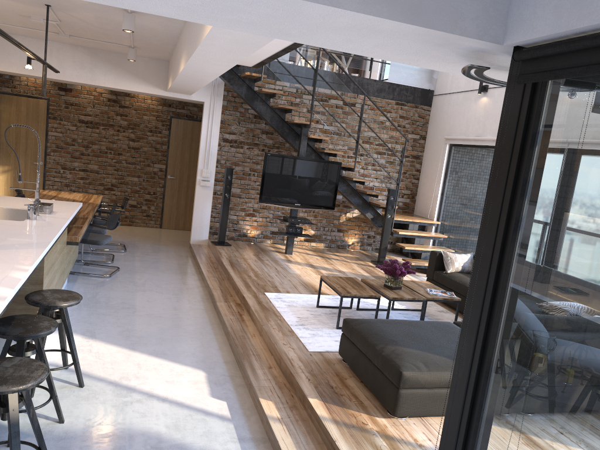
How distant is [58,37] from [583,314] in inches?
287

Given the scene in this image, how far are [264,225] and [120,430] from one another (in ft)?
18.8

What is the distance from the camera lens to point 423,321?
14.0 ft

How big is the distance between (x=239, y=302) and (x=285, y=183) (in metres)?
2.55

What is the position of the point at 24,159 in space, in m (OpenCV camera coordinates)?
(-4.80, -1.28, 9.05)

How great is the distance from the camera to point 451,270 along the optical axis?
637 centimetres

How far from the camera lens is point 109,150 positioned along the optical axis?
30.9 ft

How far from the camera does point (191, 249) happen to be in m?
8.25

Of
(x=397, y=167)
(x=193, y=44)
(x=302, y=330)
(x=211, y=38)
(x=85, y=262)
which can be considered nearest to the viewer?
(x=211, y=38)

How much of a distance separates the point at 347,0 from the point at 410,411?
257cm

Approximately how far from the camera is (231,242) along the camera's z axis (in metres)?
8.42

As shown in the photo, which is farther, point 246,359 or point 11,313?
point 246,359

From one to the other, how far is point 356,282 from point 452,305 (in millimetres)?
1472

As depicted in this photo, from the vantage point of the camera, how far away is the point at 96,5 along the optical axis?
15.6ft

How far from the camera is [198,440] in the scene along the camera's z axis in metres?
3.16

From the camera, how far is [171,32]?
5547 mm

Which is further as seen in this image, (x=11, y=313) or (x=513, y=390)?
(x=11, y=313)

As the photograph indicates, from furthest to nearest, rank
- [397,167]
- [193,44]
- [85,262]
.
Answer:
[397,167] → [85,262] → [193,44]

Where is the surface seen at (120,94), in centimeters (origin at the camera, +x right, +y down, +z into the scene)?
(-321, -249, 931)

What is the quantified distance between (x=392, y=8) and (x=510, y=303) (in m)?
1.10

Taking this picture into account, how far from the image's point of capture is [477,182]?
25.9ft

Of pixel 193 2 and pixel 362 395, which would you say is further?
pixel 362 395

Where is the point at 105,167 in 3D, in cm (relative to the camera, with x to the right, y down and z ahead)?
(-355, -119, 947)
